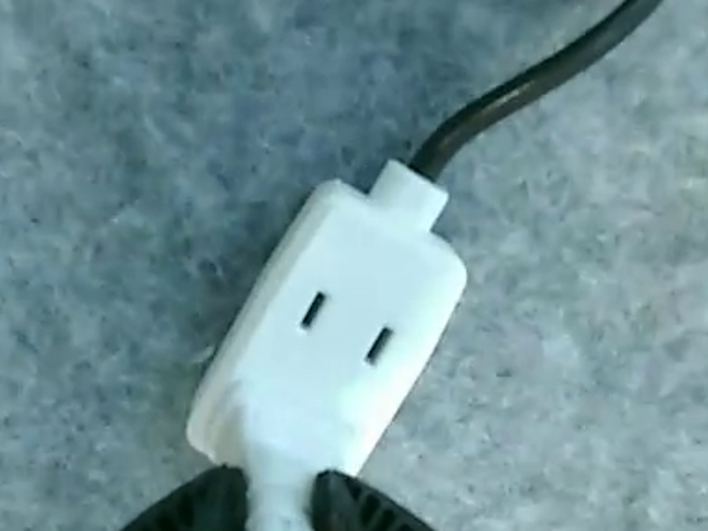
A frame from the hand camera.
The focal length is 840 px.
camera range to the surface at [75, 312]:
12 centimetres.
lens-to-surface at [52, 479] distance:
13 centimetres.
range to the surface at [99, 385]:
13 centimetres.
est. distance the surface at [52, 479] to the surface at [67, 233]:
4 centimetres.
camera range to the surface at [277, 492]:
12 centimetres.
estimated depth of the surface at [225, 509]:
11 centimetres.
